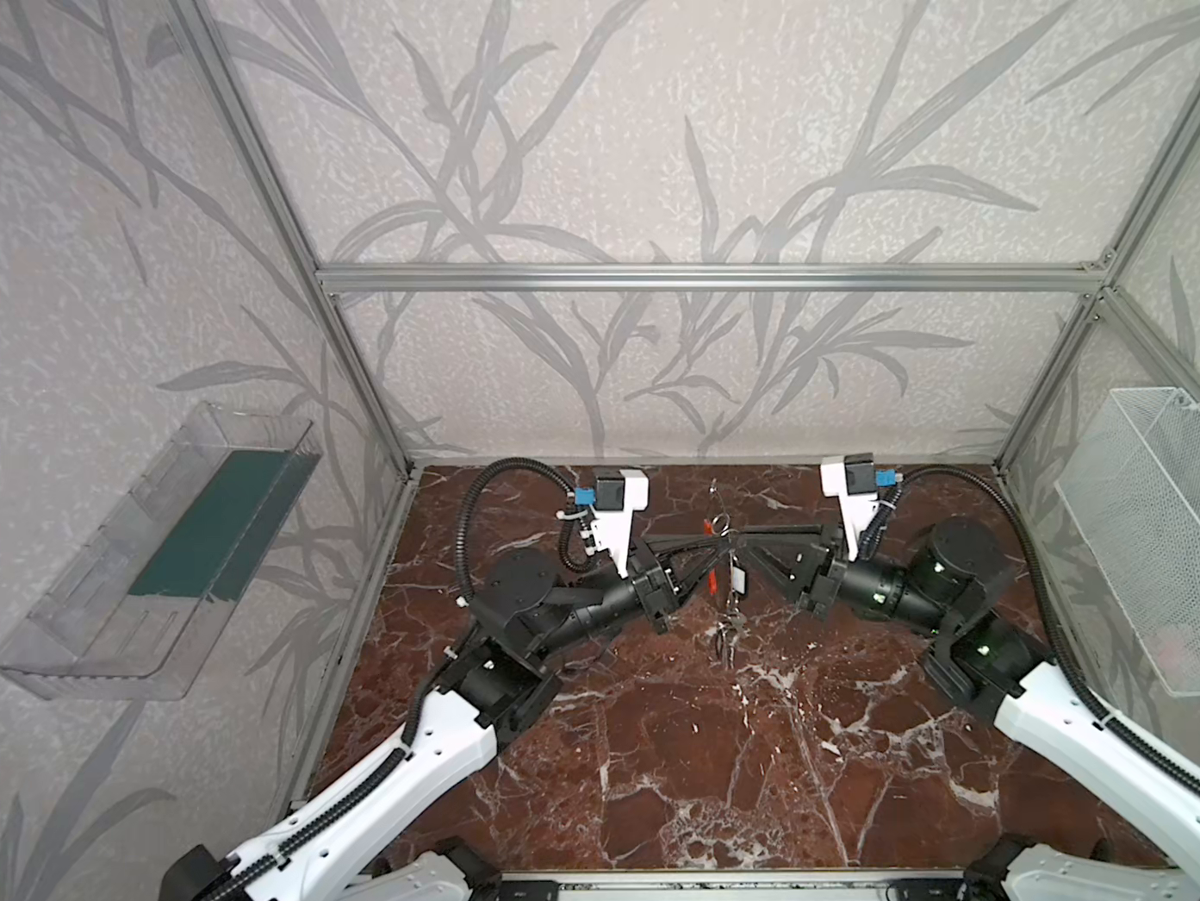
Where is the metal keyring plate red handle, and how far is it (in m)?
(722, 531), 0.612 m
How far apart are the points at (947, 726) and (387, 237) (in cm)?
108.5
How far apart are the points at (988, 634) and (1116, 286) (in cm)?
73.9
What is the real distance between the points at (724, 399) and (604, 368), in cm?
22.9
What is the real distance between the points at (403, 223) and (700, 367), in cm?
51.1
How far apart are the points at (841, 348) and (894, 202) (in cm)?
24.8
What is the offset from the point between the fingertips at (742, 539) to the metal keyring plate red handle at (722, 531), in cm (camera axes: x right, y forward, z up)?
-2.0, -1.2, 0.8
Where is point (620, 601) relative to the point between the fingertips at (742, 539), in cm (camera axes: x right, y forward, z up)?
-11.5, -5.3, -5.4
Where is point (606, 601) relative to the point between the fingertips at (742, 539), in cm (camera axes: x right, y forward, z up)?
-12.8, -5.7, -5.4
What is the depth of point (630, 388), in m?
1.159
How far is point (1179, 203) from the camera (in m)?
0.859
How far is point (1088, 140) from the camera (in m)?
0.851
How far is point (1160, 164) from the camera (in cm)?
85.0
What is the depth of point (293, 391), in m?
0.950
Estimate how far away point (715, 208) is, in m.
0.916
